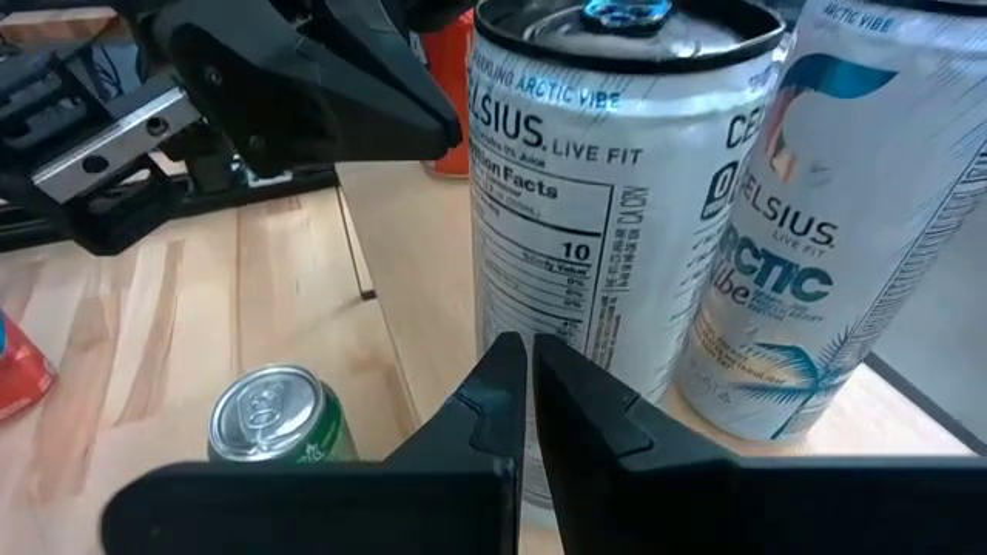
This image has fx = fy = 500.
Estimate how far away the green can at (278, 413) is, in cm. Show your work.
Physical span ≈ 6.0 cm
Endpoints: (212, 413), (343, 413)
Apparent span = 343 − 212 = 131 px
Depth = focal length × physical span / apparent span = 500 × 6.0 / 131 = 22.9 cm
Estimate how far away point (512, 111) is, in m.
0.083
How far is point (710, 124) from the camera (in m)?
0.079
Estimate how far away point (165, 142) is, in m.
0.157
